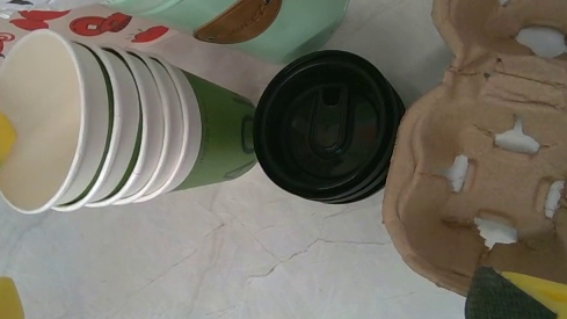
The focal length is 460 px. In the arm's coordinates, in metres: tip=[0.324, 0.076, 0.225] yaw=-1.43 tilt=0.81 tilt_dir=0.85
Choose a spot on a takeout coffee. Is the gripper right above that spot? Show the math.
Takeout coffee: pixel (331, 127)
Spot straight below the gripper: (446, 222)
Gap right in the picture ~ -0.061 m
Gap up in the picture ~ 0.058 m
Picture right, in the arm's axes = (cos(yaw), sin(yaw)) = (cos(-1.43), sin(-1.43)) = (0.140, -0.990)
Picture up, in the arm's axes = (-sin(yaw), cos(yaw)) = (0.990, 0.140)
Move = gap right * picture right + gap up * picture up = -0.061 * (0.140, -0.990) + 0.058 * (0.990, 0.140) = (0.049, 0.069) m
New position = tip + move = (0.324, 0.076) + (0.049, 0.069) = (0.373, 0.145) m
Distance to move = sqrt(0.049**2 + 0.069**2) = 0.085 m
Lined up (within 0.02 m)? 0.085 >= 0.02, so no
